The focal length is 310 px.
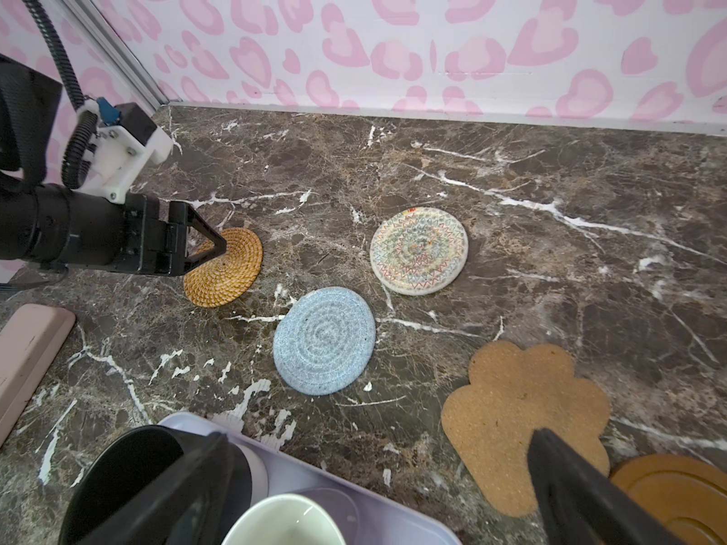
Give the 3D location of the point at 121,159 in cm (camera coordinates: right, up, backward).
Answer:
(-21.6, 9.5, -28.5)

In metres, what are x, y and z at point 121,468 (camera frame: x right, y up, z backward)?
(-0.163, -0.125, -0.216)

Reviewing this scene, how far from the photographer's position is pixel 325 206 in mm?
403

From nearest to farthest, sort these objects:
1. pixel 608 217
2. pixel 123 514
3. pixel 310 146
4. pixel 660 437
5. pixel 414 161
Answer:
pixel 123 514
pixel 660 437
pixel 608 217
pixel 414 161
pixel 310 146

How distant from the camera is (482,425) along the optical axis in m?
0.24

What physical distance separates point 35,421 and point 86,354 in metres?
0.08

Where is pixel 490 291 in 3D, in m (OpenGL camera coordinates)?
(0.126, -0.018, -0.297)

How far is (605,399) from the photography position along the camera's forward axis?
0.23 m

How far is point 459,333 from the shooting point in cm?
28.6

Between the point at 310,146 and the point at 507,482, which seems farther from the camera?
the point at 310,146

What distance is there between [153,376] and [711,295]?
21.52 inches

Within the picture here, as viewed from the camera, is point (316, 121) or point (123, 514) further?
point (316, 121)

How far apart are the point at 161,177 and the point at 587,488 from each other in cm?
62.6

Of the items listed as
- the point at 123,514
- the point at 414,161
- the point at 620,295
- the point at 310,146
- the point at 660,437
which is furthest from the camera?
the point at 310,146

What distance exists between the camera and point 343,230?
0.38 m

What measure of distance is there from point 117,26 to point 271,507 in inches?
29.94

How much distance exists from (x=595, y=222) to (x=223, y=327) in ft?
1.36

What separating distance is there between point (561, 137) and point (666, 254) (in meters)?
0.17

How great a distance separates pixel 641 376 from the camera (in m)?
0.23

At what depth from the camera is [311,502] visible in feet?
0.59

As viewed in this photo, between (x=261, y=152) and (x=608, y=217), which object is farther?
(x=261, y=152)

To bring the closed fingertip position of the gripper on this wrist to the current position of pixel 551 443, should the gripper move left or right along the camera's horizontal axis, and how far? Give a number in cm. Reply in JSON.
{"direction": "right", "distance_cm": 4.8}

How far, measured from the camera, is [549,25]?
32.6 centimetres

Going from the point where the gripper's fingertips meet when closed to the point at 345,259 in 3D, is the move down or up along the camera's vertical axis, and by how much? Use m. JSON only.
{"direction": "up", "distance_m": 0.064}

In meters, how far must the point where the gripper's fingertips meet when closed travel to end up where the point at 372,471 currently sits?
0.19

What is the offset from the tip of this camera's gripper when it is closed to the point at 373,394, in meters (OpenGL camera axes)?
(0.007, -0.055, -0.188)

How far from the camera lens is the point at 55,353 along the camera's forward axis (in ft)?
1.31
